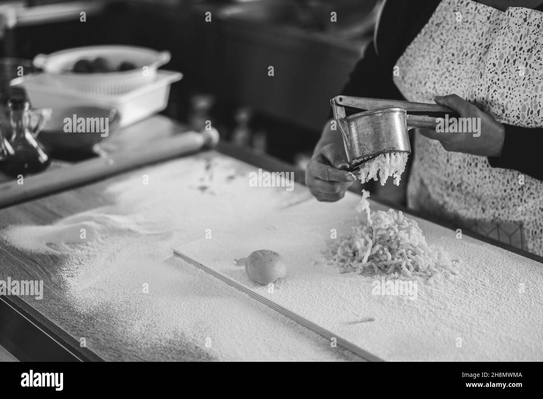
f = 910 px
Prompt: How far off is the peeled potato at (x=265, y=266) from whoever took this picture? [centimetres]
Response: 125.8 cm.

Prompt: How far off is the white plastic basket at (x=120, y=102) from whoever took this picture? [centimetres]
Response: 175.7 cm.

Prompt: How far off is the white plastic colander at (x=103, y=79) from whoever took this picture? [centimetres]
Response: 175.4 cm.

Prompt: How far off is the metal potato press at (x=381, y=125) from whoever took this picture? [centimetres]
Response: 122.6 cm.

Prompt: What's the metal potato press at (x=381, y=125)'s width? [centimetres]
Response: 7.5 cm.

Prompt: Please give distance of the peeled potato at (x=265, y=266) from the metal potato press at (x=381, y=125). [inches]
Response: 9.9 in.

